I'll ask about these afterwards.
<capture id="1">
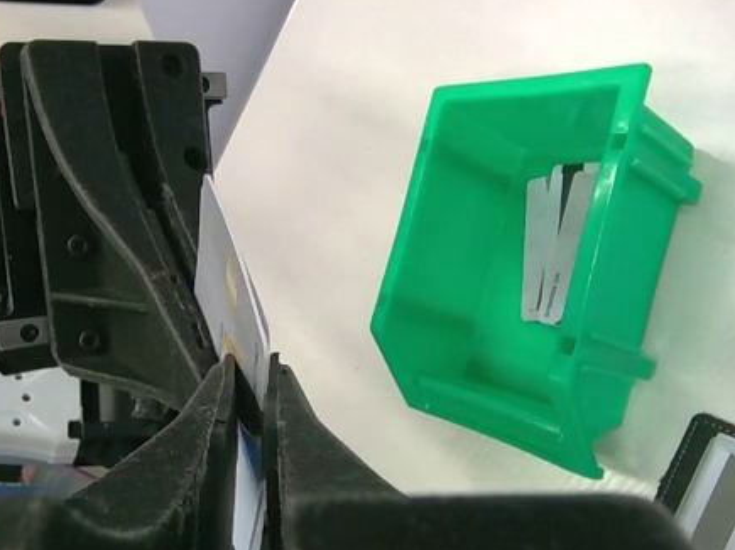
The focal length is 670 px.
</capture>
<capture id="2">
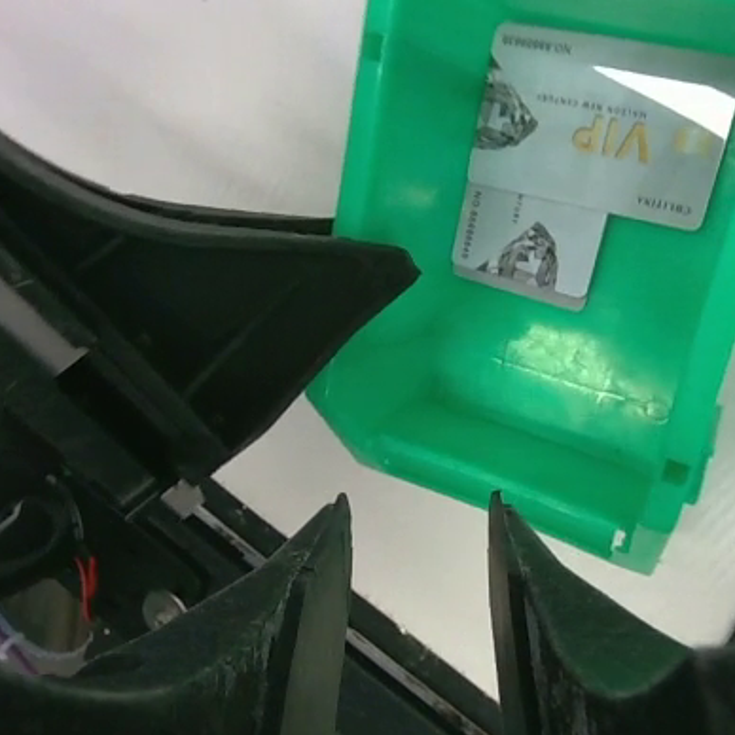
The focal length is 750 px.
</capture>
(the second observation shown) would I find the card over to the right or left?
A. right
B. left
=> A
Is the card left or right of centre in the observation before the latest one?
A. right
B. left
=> B
